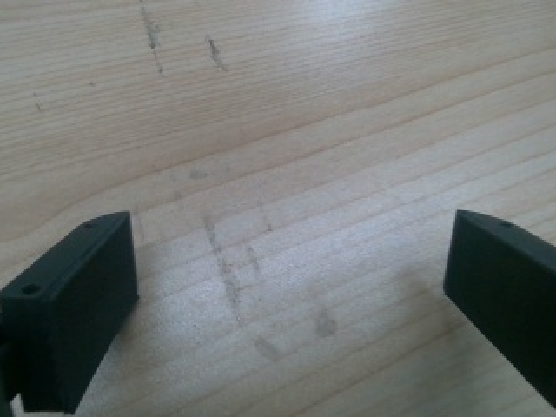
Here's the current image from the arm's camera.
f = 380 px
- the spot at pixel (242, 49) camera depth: 0.14 metres
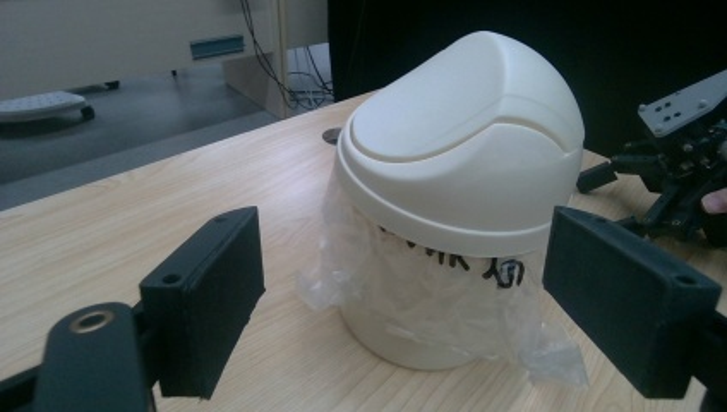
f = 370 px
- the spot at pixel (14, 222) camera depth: 0.33 metres
